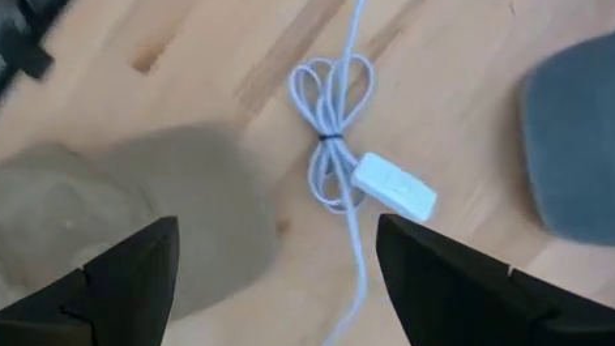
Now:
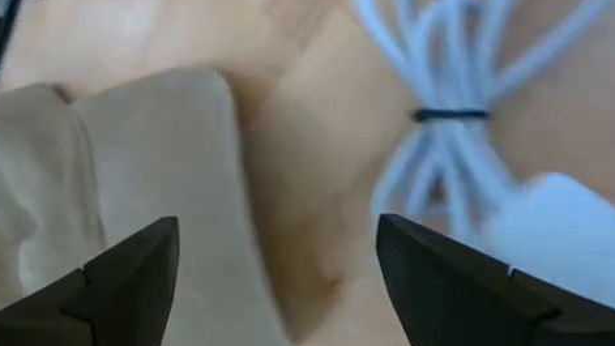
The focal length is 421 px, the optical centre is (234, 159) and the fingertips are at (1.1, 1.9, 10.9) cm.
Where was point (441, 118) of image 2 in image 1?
[330, 138]
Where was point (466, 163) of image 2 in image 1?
[341, 153]
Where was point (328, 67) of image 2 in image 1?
[270, 122]
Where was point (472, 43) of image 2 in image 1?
[335, 109]
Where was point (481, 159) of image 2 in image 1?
[345, 151]
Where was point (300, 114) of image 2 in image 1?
[257, 145]
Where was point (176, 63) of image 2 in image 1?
[169, 125]
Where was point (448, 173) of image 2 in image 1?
[334, 158]
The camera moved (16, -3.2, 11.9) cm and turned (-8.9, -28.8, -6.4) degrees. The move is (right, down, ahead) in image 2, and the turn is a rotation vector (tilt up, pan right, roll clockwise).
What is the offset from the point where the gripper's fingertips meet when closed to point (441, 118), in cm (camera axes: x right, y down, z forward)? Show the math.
In image 1: (330, 138)
Lens distortion: small
Without the rotation = (330, 138) rotated by (8.9, 28.8, 6.4) degrees = (621, 82)
Parallax in x = 621 - 441 = 180 px
Pixels from centre = 621 - 234 = 387 px
Depth = (focal length * move right - pixels from centre * move ahead) / parallax = (421 * 16 - 387 * 11.9) / 180 = (6736 - 4605.3) / 180 = 2130.7 / 180 = 11.8 cm
Right of the camera = (x - centre x) * depth / focal length = (441 - 234) * 11.8 / 421 = 5.8 cm
Down from the camera = (y - centre y) * depth / focal length = (118 - 159) * 11.8 / 421 = -1.1 cm
Offset = (right, down, depth) - fingertips = (5.8, -1.1, 11.8) - (1.1, 1.9, 10.9) = (4.7, -3.0, 0.9) cm
Between the fingers? no
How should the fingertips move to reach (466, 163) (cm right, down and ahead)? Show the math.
In image 1: (341, 153)
Lens distortion: small
Without the rotation = (341, 153) rotated by (8.9, 28.8, 6.4) degrees = (636, 104)
Parallax in x = 636 - 466 = 170 px
Pixels from centre = 636 - 234 = 402 px
Depth = (focal length * move right - pixels from centre * move ahead) / parallax = (421 * 16 - 402 * 11.9) / 170 = (6736 - 4783.8) / 170 = 1952.2 / 170 = 11.5 cm
Right of the camera = (x - centre x) * depth / focal length = (466 - 234) * 11.5 / 421 = 6.3 cm
Down from the camera = (y - centre y) * depth / focal length = (163 - 159) * 11.5 / 421 = 0.1 cm
Offset = (right, down, depth) - fingertips = (6.3, 0.1, 11.5) - (1.1, 1.9, 10.9) = (5.2, -1.8, 0.6) cm
Between the fingers? no
